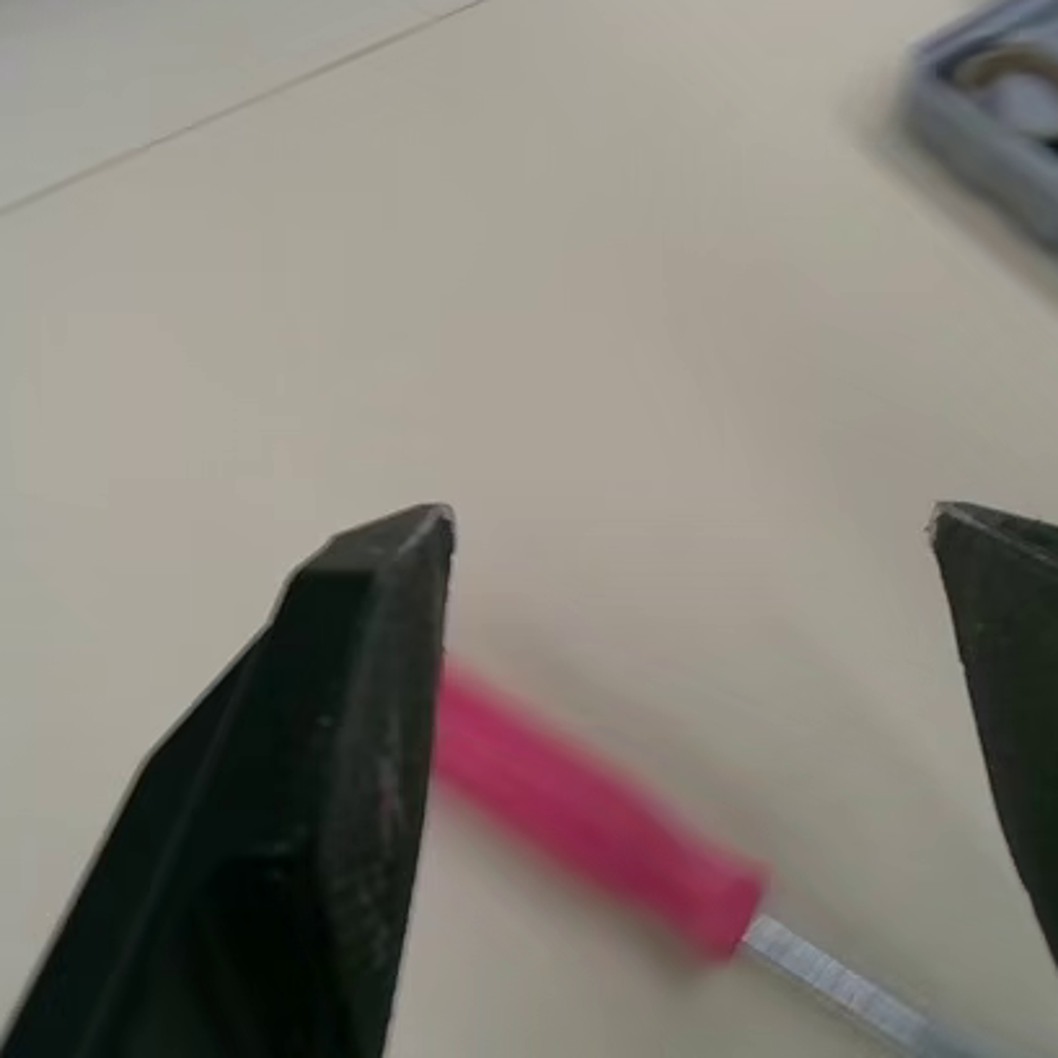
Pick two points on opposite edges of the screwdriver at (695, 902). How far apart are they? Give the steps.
Physical size ≈ 1.7 cm
Edge pixels: (675, 933), (729, 853)
Apparent size = sqrt((729 - 675)^2 + (933 - 853)^2) = 97 px
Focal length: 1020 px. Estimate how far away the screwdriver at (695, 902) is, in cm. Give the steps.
Distance from the camera = focal length * physical size / apparent size = 1020 * 1.7 / 97 = 17.9 cm
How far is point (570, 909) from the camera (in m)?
0.185
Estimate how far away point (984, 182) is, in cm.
29.0
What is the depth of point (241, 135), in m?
0.288
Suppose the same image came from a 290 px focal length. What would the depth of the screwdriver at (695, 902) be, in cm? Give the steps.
Distance from the camera = focal length * physical size / apparent size = 290 * 1.7 / 97 = 5.1 cm
